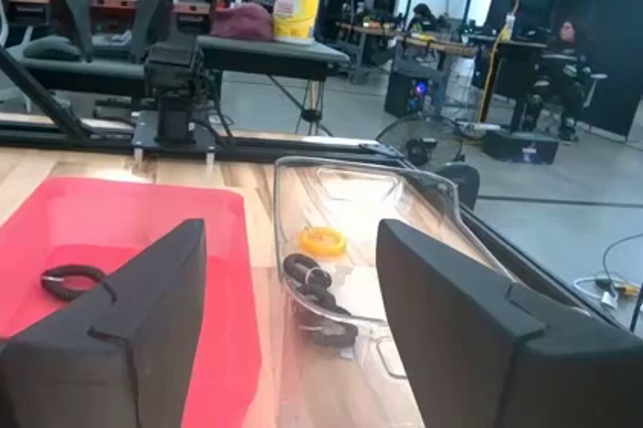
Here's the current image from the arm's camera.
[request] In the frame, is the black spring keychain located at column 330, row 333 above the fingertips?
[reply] No.
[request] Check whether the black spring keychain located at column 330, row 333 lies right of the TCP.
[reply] Yes.
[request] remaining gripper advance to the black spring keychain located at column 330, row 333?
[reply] 9.0 in.
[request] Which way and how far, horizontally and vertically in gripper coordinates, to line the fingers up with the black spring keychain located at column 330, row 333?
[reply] Right 2.2 in and down 8.7 in.
